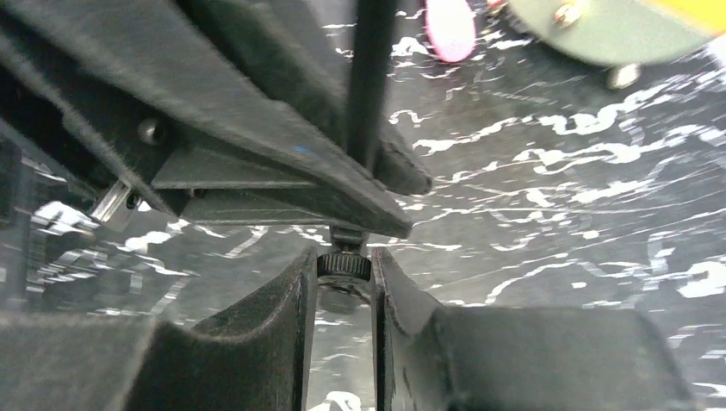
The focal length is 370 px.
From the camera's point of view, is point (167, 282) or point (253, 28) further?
point (167, 282)

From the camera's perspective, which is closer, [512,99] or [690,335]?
[690,335]

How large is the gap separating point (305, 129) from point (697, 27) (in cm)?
37.0

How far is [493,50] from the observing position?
40.5cm

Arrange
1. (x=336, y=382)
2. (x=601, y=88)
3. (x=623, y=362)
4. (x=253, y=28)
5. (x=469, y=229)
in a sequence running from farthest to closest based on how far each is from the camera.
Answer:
(x=601, y=88)
(x=469, y=229)
(x=336, y=382)
(x=253, y=28)
(x=623, y=362)

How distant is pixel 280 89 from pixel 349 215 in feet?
0.142

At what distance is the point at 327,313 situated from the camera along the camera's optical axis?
0.282 meters

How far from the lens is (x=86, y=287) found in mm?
282

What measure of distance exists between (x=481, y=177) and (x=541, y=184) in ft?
0.180

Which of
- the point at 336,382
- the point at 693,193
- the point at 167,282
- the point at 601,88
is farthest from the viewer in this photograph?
the point at 601,88

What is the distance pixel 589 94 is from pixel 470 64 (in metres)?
0.127

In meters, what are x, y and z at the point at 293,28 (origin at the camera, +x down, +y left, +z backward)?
(-0.045, 0.018, -0.096)

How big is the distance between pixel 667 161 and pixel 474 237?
0.215 meters

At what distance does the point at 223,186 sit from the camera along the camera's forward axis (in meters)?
0.108

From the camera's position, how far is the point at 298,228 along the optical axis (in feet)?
1.012

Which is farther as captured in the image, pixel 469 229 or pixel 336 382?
pixel 469 229

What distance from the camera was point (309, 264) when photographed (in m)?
0.121

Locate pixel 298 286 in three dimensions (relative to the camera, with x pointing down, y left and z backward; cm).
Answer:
(2.2, 1.7, -10.0)

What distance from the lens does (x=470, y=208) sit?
1.065ft

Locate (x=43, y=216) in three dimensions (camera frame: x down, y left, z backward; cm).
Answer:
(0.9, 26.2, -30.3)

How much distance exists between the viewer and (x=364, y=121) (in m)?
0.088

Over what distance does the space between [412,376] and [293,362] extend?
0.049 meters

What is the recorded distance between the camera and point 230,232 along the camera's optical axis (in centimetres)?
30.5
